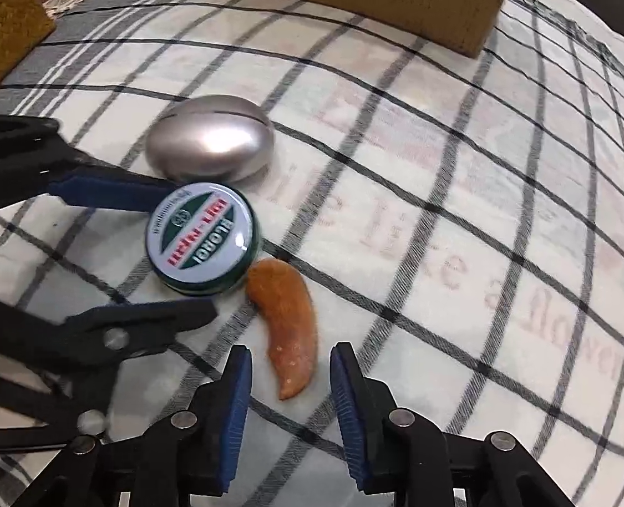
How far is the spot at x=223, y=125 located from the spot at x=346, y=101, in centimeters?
7.9 centimeters
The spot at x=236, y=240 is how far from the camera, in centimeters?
12.9 centimeters
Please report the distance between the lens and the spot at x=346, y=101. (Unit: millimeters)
182 millimeters
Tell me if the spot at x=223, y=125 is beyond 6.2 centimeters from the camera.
Yep
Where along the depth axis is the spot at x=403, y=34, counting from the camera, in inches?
8.4 inches
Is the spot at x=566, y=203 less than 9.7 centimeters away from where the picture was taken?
Nope
